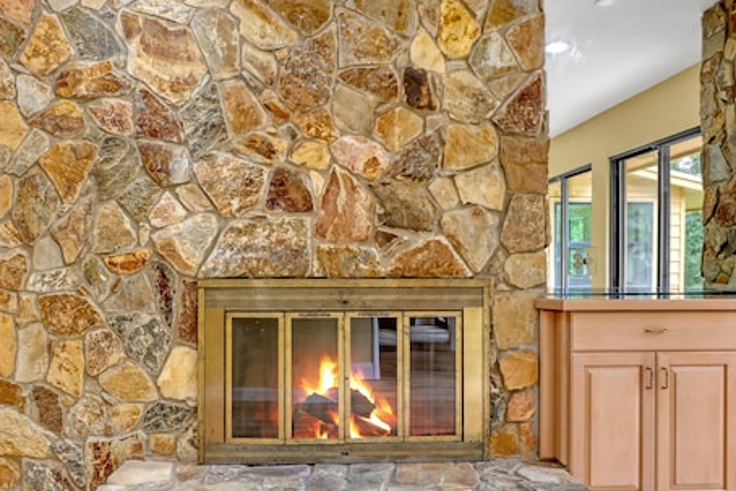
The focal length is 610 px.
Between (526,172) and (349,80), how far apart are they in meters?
0.85

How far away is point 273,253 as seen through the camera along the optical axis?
2549mm

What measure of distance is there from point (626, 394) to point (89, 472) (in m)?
2.24

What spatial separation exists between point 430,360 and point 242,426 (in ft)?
2.76

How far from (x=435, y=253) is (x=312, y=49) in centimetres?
101

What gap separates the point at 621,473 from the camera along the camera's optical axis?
8.21 feet

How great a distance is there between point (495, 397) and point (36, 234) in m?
2.06

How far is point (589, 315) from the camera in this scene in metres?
2.50

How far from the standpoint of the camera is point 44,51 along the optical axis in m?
2.50

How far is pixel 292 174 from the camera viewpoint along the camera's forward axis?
256cm

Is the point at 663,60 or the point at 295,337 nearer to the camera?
the point at 295,337

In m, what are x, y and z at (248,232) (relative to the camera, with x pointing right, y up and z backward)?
(-0.50, 0.05, -2.54)

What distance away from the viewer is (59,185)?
8.17 feet

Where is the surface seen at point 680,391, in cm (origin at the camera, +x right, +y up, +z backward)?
(128, -60, -254)

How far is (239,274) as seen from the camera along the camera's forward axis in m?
2.53

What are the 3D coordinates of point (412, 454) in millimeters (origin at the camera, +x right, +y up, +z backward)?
(186, -883, -2557)

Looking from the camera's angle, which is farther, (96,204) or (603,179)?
(603,179)

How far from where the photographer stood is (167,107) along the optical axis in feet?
8.31

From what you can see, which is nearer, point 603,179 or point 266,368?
point 266,368

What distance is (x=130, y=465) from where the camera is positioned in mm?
2386

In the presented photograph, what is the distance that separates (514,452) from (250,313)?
128cm
